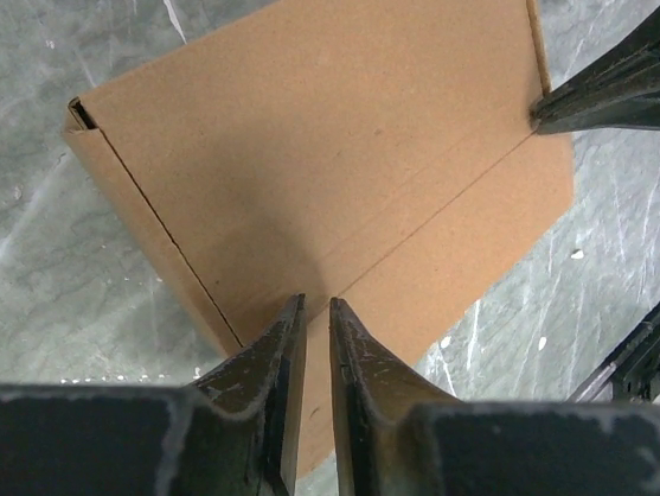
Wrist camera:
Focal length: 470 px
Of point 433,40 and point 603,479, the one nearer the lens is point 603,479.
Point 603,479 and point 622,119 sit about 20 centimeters from each other.
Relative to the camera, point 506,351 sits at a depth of 32 centimeters.
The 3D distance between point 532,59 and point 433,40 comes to 6 centimeters.
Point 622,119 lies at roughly 19 centimeters from the camera.
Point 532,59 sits 20 centimeters from the camera.
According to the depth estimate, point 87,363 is 17 centimeters from the camera.
